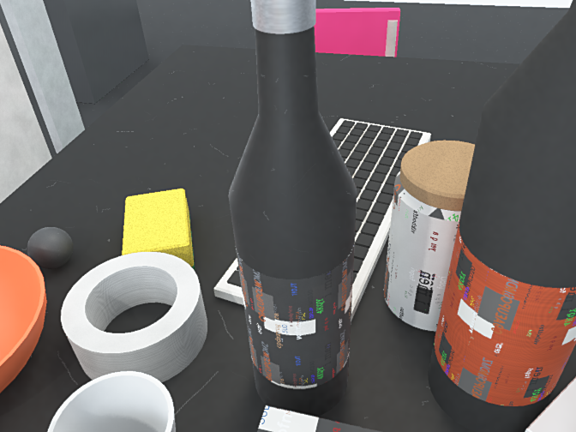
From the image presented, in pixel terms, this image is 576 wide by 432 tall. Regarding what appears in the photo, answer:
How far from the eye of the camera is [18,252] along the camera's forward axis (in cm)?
46.0

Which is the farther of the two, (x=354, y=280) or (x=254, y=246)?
(x=354, y=280)

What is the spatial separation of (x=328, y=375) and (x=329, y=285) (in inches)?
3.61

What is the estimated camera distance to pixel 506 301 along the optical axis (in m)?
0.294

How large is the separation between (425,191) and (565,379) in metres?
0.195

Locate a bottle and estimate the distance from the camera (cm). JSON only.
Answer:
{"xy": [294, 223], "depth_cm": 27.5}

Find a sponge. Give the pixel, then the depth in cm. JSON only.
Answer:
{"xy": [159, 225], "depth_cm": 52.3}

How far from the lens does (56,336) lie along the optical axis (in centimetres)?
46.5

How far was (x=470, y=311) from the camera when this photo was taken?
32.0cm

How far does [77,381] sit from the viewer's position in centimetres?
42.7

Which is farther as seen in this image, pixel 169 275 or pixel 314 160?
pixel 169 275

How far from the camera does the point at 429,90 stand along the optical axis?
826mm

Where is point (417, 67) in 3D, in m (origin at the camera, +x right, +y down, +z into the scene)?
(0.226, -0.261, 0.901)

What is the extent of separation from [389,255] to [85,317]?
0.256 meters

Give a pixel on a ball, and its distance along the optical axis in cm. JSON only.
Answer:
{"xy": [50, 248], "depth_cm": 50.9}

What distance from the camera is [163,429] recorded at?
34.4 centimetres

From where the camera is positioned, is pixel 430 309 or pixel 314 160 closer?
pixel 314 160

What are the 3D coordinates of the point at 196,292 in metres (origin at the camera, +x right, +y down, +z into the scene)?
(-0.077, 0.064, 0.434)

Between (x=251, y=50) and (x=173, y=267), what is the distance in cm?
65.3

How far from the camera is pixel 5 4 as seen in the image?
2.134 meters
